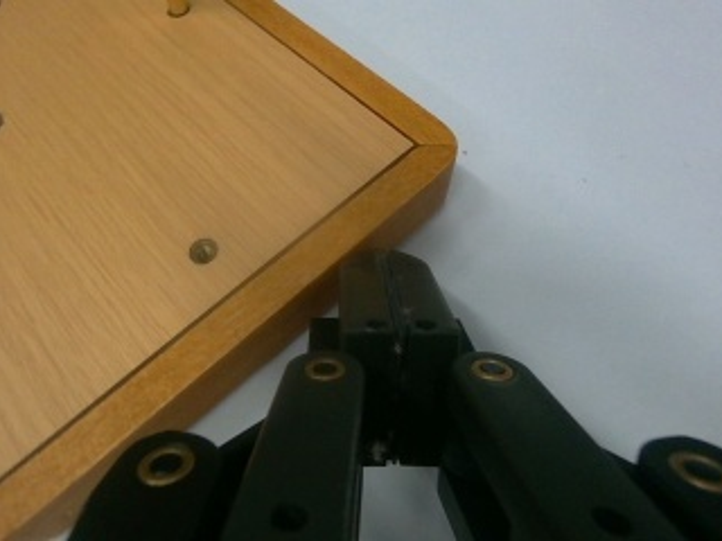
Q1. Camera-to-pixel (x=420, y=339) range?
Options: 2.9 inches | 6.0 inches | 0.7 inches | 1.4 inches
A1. 2.9 inches

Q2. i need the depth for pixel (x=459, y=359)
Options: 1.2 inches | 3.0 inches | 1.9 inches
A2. 3.0 inches

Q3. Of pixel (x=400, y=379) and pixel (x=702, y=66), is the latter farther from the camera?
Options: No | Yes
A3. Yes

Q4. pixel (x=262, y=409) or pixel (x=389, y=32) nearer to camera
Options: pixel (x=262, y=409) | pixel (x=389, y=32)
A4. pixel (x=262, y=409)

